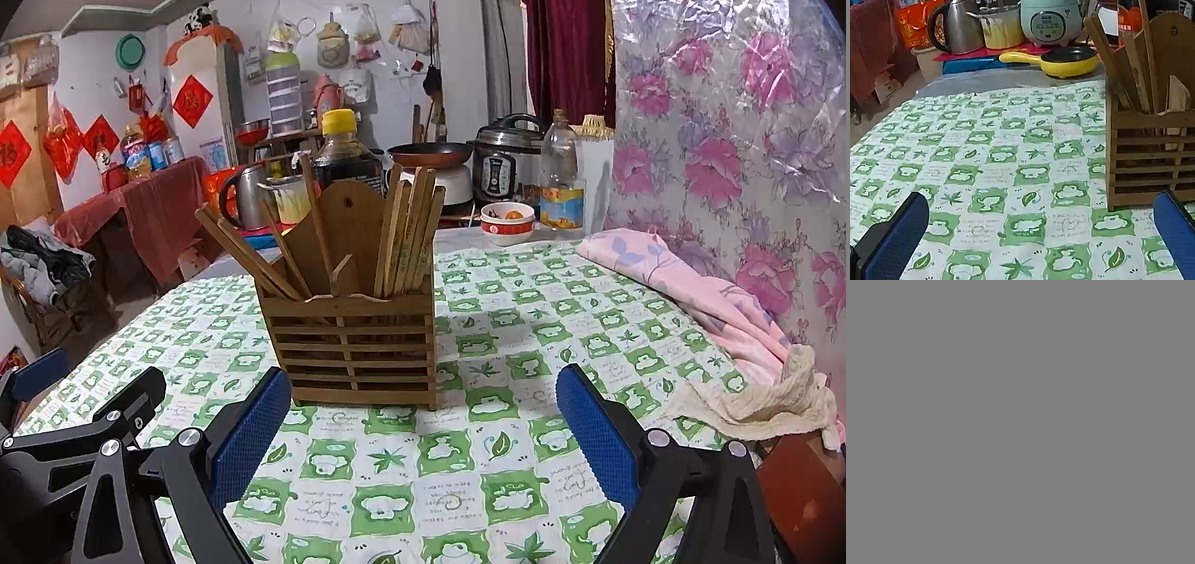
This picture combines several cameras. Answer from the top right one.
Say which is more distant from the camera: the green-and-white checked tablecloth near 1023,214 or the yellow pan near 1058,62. the yellow pan
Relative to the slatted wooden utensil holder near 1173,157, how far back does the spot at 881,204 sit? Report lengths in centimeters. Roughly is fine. It's 9cm farther away.
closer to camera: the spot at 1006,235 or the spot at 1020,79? I'd say the spot at 1006,235.
